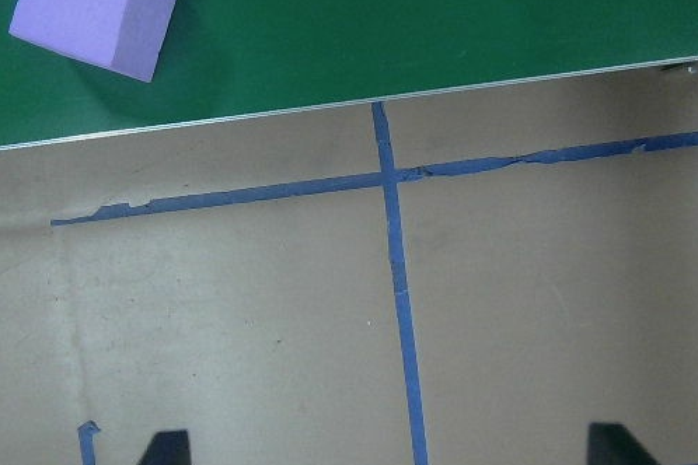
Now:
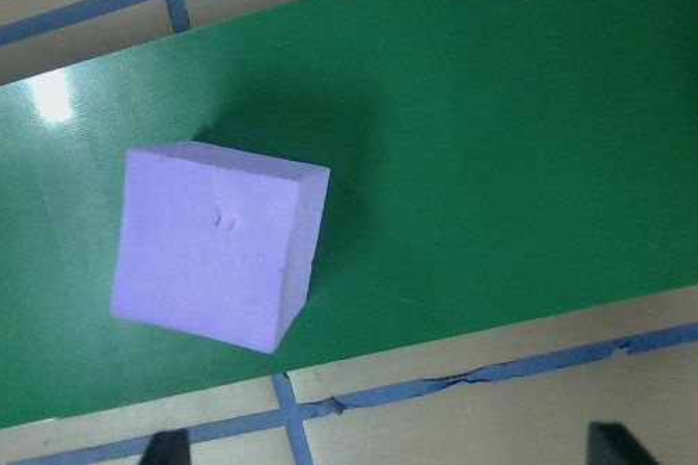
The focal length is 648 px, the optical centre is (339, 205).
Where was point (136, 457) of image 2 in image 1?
[260, 203]
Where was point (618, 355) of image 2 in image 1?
[638, 150]
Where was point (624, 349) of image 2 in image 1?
[642, 146]
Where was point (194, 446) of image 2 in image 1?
[309, 196]
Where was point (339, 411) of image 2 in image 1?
[426, 177]
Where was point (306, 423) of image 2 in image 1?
[399, 185]
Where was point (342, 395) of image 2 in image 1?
[430, 165]
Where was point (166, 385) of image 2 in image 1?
[335, 92]
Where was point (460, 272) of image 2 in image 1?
[556, 28]
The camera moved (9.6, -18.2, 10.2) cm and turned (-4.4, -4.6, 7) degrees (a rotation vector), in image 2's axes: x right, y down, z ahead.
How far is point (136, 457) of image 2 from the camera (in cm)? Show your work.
In image 1: (260, 203)
Lens distortion: small
Without the rotation = (260, 203) rotated by (4.4, 4.6, -7) degrees = (309, 160)
Shift in y = 160 - 457 = -297 px
Pixels from centre = 160 - 205 = -45 px
Depth = (focal length * move down - pixels from centre * move ahead) / shift = (648 * (-18.2) - (-45) * 10.2) / (-297) = (-11793.6 - (-459)) / (-297) = -11334.6 / (-297) = 38.2 cm
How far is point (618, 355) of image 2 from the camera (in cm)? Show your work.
In image 1: (638, 150)
Lens distortion: small
Without the rotation = (638, 150) rotated by (4.4, 4.6, -7) degrees = (695, 55)
Shift in y = 55 - 355 = -300 px
Pixels from centre = 55 - 205 = -150 px
Depth = (focal length * move down - pixels from centre * move ahead) / shift = (648 * (-18.2) - (-150) * 10.2) / (-300) = (-11793.6 - (-1530)) / (-300) = -10263.6 / (-300) = 34.2 cm
